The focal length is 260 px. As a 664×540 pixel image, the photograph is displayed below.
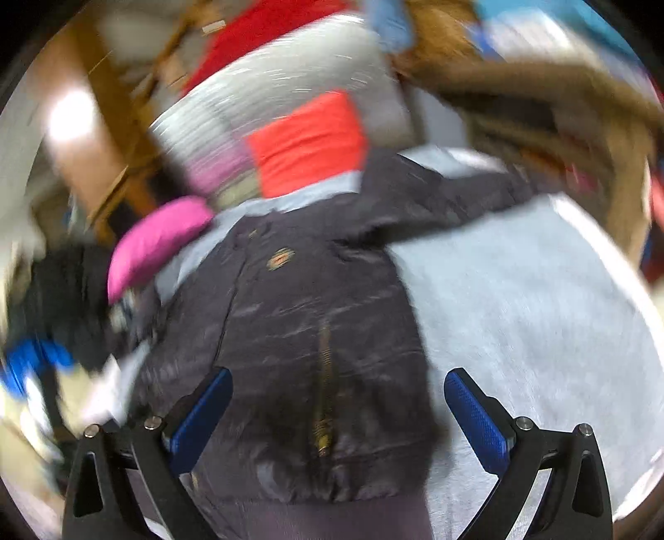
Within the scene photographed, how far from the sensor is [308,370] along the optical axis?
0.210m

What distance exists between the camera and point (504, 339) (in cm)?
17.3

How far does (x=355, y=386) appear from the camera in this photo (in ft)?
0.598

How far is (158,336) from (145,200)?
2.430ft

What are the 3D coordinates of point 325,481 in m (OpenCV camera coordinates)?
(-0.007, 0.124, 0.134)

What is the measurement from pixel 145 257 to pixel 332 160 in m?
0.624

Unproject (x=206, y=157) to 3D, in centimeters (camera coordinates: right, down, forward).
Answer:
(-55.0, -56.7, 87.9)

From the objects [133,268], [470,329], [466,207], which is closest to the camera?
[470,329]

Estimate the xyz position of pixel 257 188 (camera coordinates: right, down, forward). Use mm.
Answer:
(-339, -441, 1010)

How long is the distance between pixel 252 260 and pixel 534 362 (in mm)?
406

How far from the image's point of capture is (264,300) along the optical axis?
31.2 cm

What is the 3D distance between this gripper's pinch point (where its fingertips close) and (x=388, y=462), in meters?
0.078

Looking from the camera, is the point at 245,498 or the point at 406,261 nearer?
the point at 245,498

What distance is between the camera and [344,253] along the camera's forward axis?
31.5 centimetres

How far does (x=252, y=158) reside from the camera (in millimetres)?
913

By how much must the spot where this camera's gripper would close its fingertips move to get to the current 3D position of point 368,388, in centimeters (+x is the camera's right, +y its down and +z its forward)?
(2.3, 3.5, 4.8)

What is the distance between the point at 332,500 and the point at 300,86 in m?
1.074

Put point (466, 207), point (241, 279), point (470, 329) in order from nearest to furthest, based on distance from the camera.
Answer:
point (470, 329)
point (466, 207)
point (241, 279)

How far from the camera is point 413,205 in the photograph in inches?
11.74

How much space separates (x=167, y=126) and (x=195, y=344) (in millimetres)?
1024

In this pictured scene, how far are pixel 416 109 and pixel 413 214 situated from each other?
81.0 cm

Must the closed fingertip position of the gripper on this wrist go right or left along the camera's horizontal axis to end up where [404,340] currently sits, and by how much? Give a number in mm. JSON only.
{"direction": "right", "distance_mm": 54}

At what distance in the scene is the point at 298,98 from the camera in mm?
749

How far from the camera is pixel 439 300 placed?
0.229m

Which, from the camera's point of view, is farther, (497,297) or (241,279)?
(241,279)

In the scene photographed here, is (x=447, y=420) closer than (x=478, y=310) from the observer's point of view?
Yes

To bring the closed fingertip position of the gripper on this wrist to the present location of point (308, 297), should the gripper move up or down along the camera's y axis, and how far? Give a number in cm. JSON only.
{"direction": "up", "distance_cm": 3.0}
